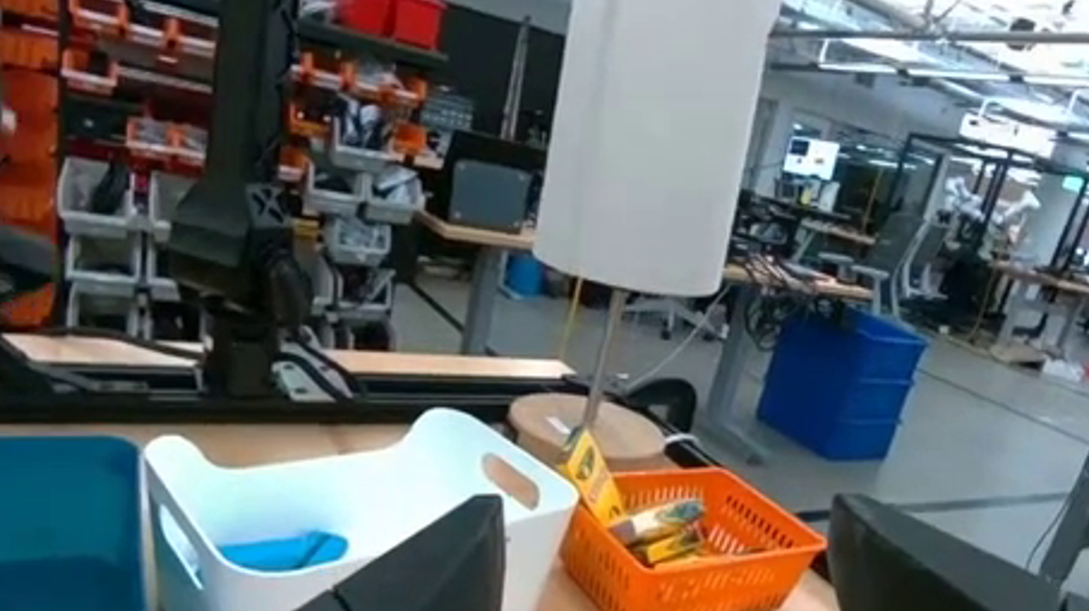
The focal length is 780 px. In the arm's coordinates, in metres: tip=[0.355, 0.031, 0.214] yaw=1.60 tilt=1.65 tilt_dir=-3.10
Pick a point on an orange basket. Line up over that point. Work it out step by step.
Orange basket: pixel (713, 590)
Going straight down, the gripper lands: below the image
Offset right in the image ≈ 0.092 m
Offset up in the image ≈ 0.309 m
Image right, in the arm's axes = (cos(yaw), sin(yaw)) = (cos(1.60), sin(1.60)) = (-0.029, 1.000)
Image up, in the arm's axes = (-sin(yaw), cos(yaw)) = (-1.000, -0.029)
Move = offset right × image right + offset up × image up = 0.092 × (-0.029, 1.000) + 0.309 × (-1.000, -0.029) = (-0.312, 0.083) m
Target = tip + move = (0.355, 0.031) + (-0.312, 0.083) = (0.043, 0.114) m
Length of the move = √((-0.312)² + 0.083²) = 0.323 m
Already lined up (within 0.02 m)? 0.323 ≥ 0.02, so no
